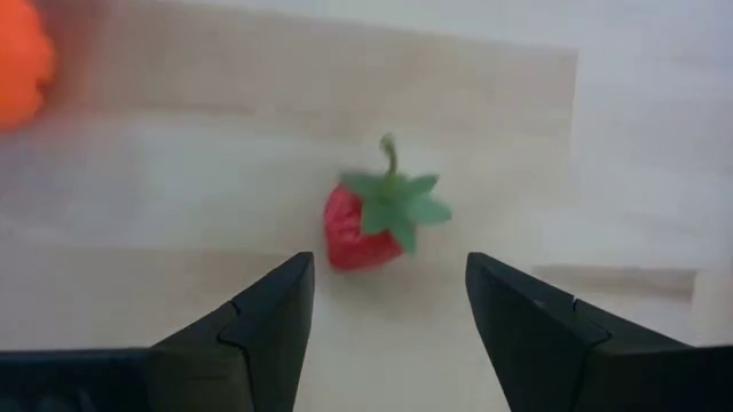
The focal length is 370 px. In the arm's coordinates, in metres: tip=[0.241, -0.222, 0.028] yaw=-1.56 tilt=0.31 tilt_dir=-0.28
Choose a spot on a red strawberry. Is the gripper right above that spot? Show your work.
Red strawberry: pixel (372, 223)
Spot straight below the gripper: (393, 257)
Gap right in the image ~ -0.007 m
Gap up in the image ~ 0.011 m
Image right, in the arm's axes = (cos(yaw), sin(yaw)) = (cos(-1.56), sin(-1.56)) = (0.011, -1.000)
Image up, in the arm's axes = (-sin(yaw), cos(yaw)) = (1.000, 0.011)
Move = gap right * image right + gap up * image up = -0.007 * (0.011, -1.000) + 0.011 * (1.000, 0.011) = (0.011, 0.007) m
New position = tip + move = (0.241, -0.222) + (0.011, 0.007) = (0.252, -0.215) m
Distance to move = sqrt(0.011**2 + 0.007**2) = 0.013 m
Lined up (within 0.02 m)? 0.013 < 0.02, so yes
